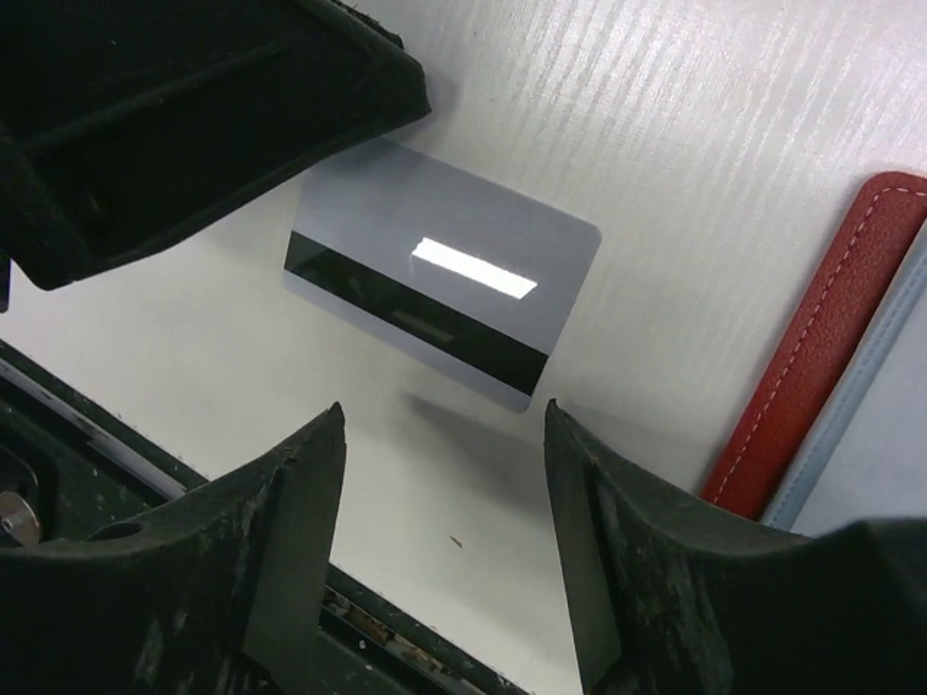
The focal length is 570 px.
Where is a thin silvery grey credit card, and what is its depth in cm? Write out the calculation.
Position in the image: (436, 283)
Endpoints: (395, 342), (469, 174)
Size in the image = sqrt((469 - 395)^2 + (342 - 174)^2) = 184 px
True size: about 5.2 cm
Depth = focal length * true size / size in the image = 570 * 5.2 / 184 = 16.1 cm
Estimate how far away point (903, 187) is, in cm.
10.7
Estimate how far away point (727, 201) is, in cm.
12.2
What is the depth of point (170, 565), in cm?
6.2
